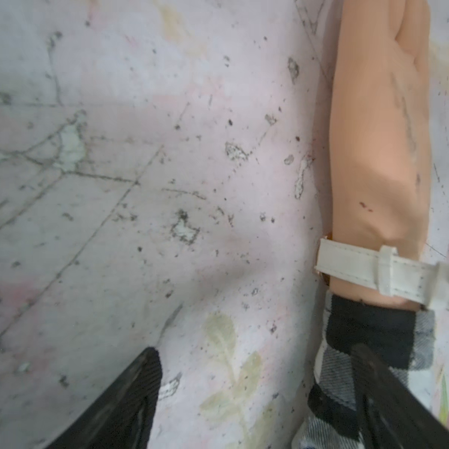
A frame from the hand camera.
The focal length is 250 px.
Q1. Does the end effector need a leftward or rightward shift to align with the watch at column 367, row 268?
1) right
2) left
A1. 1) right

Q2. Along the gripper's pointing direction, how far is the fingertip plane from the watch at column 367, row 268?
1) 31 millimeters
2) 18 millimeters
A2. 1) 31 millimeters

